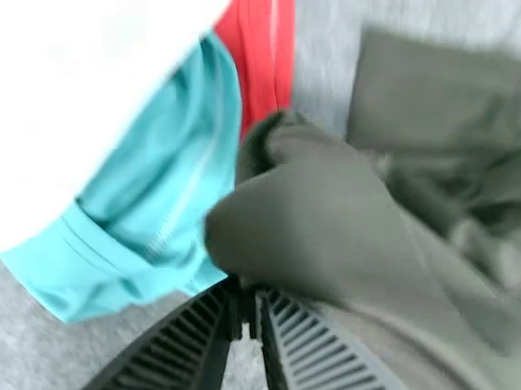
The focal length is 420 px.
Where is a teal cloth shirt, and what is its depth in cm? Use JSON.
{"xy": [126, 247], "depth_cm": 20.0}
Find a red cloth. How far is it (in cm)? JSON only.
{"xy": [256, 28], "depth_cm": 22.6}
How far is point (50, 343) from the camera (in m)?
0.233
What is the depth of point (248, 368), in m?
0.236
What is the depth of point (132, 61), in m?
0.192
